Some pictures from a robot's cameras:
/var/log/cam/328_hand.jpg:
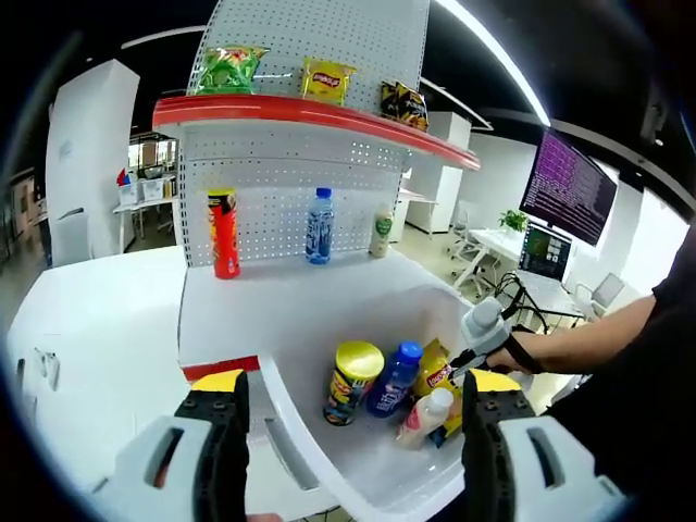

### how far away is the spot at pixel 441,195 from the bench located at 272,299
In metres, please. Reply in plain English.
A straight line from the bench located at 272,299 to the spot at pixel 441,195 would be 4.44 m long.

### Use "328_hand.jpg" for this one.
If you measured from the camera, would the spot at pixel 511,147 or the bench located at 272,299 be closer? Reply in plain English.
Of the spot at pixel 511,147 and the bench located at 272,299, the shallower in depth is the bench located at 272,299.

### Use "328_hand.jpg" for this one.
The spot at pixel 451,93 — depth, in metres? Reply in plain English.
From the look of it, the spot at pixel 451,93 is 2.95 m from the camera.

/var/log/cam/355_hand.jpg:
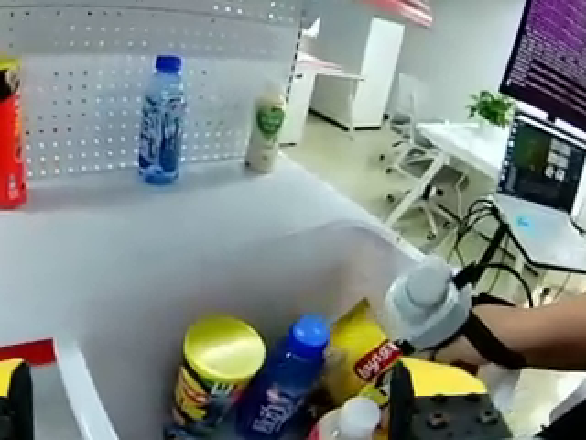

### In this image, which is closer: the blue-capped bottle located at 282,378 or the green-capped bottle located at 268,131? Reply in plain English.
When the blue-capped bottle located at 282,378 and the green-capped bottle located at 268,131 are compared by distance to the camera, the closer is the blue-capped bottle.

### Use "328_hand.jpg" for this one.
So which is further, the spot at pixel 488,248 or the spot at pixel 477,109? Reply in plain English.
Out of the spot at pixel 488,248 and the spot at pixel 477,109, the one further from the camera is the spot at pixel 477,109.

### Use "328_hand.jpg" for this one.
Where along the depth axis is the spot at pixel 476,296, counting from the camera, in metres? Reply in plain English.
The spot at pixel 476,296 appears at a camera distance of 2.47 m.

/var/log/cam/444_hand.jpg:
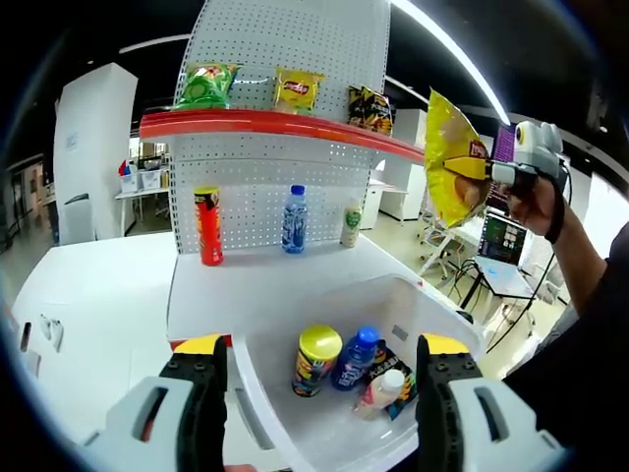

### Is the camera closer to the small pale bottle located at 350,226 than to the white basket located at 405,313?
no

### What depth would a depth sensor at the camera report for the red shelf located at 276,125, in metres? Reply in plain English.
Measured from the camera, the red shelf located at 276,125 is 0.29 m away.

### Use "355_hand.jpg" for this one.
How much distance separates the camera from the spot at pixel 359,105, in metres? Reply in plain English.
In camera coordinates, the spot at pixel 359,105 has a depth of 4.51 m.

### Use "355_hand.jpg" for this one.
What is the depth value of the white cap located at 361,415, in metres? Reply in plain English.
Seen from the camera, the white cap located at 361,415 lies at a depth of 0.33 m.

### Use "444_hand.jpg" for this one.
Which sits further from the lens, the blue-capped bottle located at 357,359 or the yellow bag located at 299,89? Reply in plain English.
Checking the yellow bag located at 299,89 against the blue-capped bottle located at 357,359, the farther from the camera turns out to be the yellow bag.

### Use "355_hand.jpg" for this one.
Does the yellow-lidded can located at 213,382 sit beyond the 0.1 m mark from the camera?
yes

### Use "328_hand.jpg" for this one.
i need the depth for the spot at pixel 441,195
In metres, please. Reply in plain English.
Relative to the camera, the spot at pixel 441,195 sits at a depth of 4.20 m.

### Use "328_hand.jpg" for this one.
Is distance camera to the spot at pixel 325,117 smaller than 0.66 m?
yes

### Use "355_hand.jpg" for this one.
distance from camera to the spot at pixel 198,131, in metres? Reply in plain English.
The distance between the lens and the spot at pixel 198,131 is 0.70 m.

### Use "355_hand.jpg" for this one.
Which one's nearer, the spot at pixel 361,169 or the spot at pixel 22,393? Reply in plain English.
For the spot at pixel 361,169 versus the spot at pixel 22,393, closer to the camera is the spot at pixel 22,393.

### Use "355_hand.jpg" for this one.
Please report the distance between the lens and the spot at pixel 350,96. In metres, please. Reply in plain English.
Seen from the camera, the spot at pixel 350,96 lies at a depth of 4.40 m.

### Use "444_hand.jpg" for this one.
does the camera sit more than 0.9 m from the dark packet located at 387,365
no

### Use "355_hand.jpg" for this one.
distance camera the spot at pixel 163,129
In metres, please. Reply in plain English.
From the look of it, the spot at pixel 163,129 is 0.56 m from the camera.

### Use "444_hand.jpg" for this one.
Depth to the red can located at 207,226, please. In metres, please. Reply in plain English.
The depth at the red can located at 207,226 is 0.47 m.

